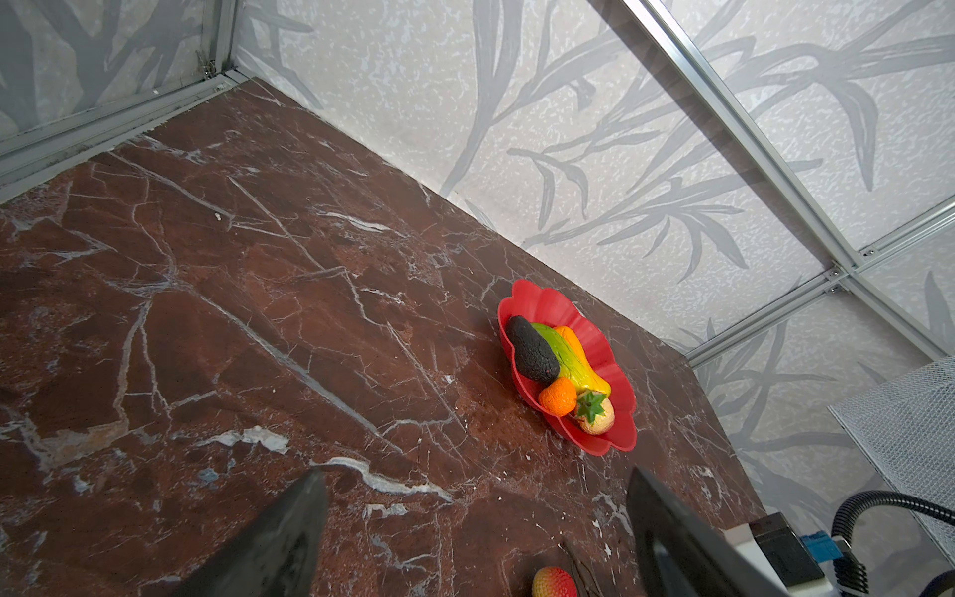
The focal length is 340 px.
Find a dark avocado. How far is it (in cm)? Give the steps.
Position in the image: (535, 359)
Edge pixels: (515, 361), (545, 340)
Span in pixels = √((545 − 515)² + (361 − 340)²) = 37 px
Real span ≈ 4.8 cm
Depth = focal length × real span ÷ span in pixels = 340 × 4.8 ÷ 37 = 44.1 cm
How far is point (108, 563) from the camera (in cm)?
17.6
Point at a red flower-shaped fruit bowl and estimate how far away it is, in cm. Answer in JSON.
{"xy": [532, 301], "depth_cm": 52.7}
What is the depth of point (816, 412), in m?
0.700
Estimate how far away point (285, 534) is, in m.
0.075
